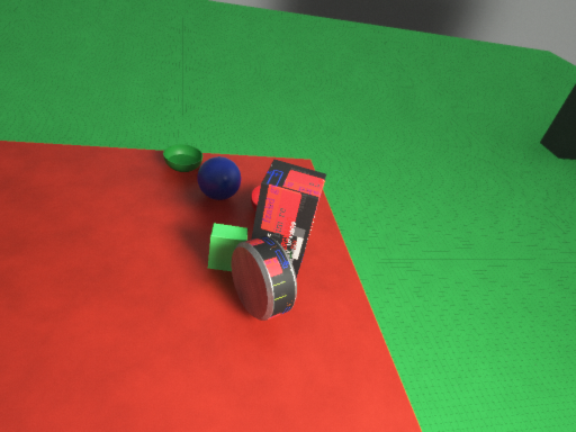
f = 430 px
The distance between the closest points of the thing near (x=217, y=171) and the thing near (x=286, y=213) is 0.08 m.
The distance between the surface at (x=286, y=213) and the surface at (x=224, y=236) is 0.08 m.
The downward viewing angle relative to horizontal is 38 degrees.
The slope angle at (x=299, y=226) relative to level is 90 degrees.
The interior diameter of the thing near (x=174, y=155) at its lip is 0.06 m.
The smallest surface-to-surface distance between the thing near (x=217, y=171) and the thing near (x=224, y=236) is 0.09 m.
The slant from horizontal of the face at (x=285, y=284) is 55 degrees.
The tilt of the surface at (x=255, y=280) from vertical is 0 degrees.
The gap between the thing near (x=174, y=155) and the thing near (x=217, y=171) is 0.03 m.
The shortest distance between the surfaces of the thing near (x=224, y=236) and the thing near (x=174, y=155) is 0.17 m.
